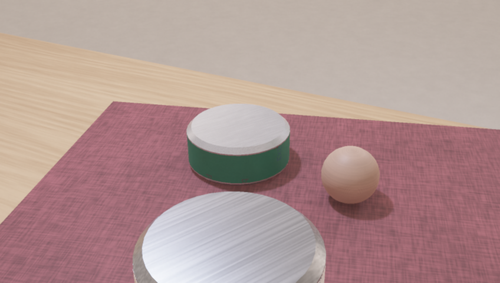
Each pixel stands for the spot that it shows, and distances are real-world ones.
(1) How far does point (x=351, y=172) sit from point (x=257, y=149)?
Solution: About 7.5 centimetres
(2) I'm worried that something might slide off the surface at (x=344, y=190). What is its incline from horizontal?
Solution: About 89 degrees
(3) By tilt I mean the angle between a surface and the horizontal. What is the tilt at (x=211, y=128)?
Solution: About 0 degrees
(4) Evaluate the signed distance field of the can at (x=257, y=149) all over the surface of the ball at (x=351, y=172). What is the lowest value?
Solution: About 3.8 centimetres
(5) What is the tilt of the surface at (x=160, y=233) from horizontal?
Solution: About 0 degrees
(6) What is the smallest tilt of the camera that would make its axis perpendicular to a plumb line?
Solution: About 29 degrees
